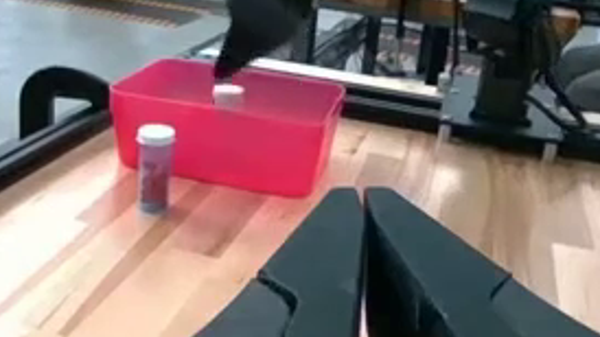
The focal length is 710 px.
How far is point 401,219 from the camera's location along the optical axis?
9.2 cm

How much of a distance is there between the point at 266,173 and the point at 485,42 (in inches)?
11.51

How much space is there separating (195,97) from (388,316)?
611 millimetres

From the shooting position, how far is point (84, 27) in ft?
14.618

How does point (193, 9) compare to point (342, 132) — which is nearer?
point (342, 132)

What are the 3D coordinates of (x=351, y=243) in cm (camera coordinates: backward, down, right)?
(-8.4, 0.9, 0.6)

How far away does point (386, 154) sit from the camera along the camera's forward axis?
688mm

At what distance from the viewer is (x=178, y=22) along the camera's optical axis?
15.695 feet

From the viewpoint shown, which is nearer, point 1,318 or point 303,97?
point 1,318

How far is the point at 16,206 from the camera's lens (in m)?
0.523

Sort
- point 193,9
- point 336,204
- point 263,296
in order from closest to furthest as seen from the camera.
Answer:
point 263,296 → point 336,204 → point 193,9

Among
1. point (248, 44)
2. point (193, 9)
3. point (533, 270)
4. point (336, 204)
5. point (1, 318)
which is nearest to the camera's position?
point (336, 204)

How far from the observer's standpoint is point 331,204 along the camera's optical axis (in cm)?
10.0

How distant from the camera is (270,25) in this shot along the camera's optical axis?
1.843 ft

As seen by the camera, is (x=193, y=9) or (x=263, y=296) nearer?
(x=263, y=296)

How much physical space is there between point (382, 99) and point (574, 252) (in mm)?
332

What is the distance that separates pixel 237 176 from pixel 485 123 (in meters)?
0.287

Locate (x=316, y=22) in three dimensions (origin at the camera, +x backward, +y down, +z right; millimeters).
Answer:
(-1981, -414, 47)

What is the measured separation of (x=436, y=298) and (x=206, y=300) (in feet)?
1.259

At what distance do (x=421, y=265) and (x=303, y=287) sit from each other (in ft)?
0.046

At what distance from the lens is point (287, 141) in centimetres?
56.2

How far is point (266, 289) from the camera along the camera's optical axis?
7.4 centimetres

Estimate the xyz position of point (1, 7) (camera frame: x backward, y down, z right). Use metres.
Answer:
(-4.746, -1.097, -2.033)
